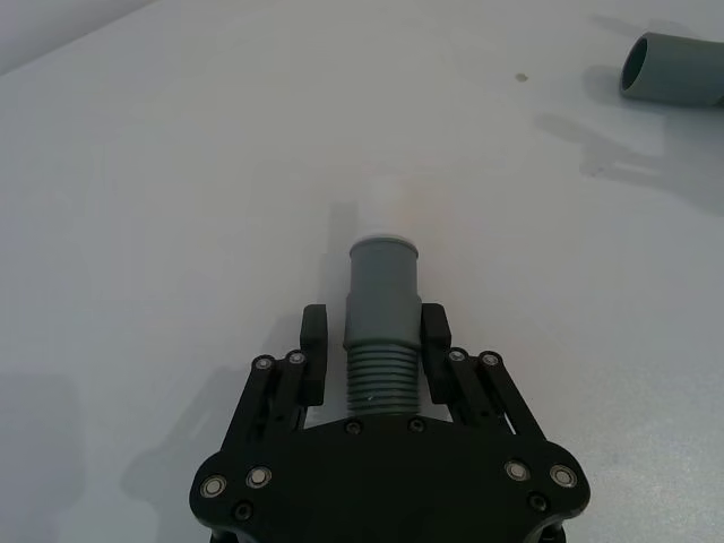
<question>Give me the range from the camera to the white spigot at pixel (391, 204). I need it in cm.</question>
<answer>Roughly 20.3 cm from the viewpoint.</answer>
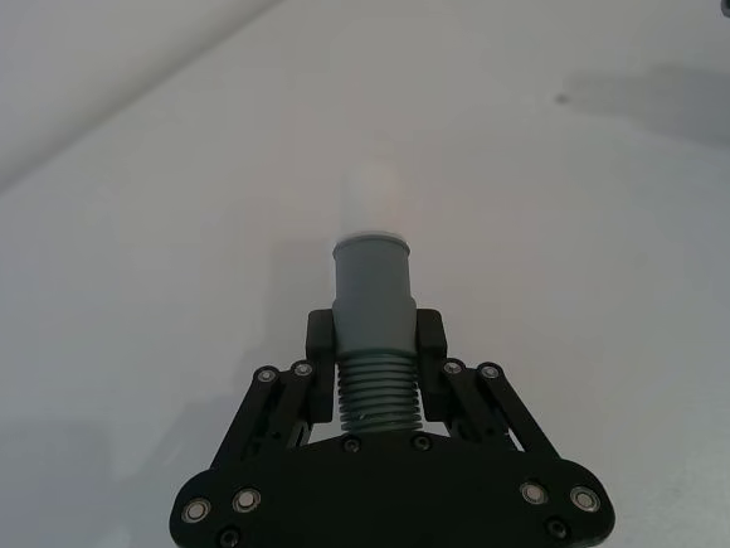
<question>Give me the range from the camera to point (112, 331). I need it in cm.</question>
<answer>Roughly 23.3 cm from the viewpoint.</answer>
